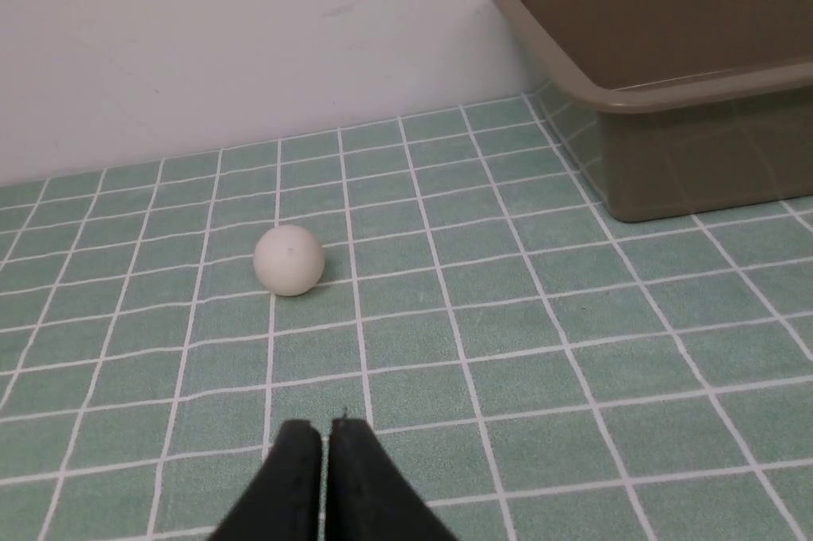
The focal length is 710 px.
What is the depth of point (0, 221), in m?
0.558
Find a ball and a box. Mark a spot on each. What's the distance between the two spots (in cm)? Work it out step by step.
Ball: pixel (289, 260), depth ≈ 38.7 cm
Box: pixel (679, 95), depth ≈ 34.0 cm
Gap across the image ≈ 20.1 cm
Depth gap = 38.7 − 34.0 = 4.7 cm
Total distance = √(gap across the image² + depth gap²) = √(20.1² + 4.7²) = 20.6 cm
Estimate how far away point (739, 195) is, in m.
0.396
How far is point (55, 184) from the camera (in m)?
0.593
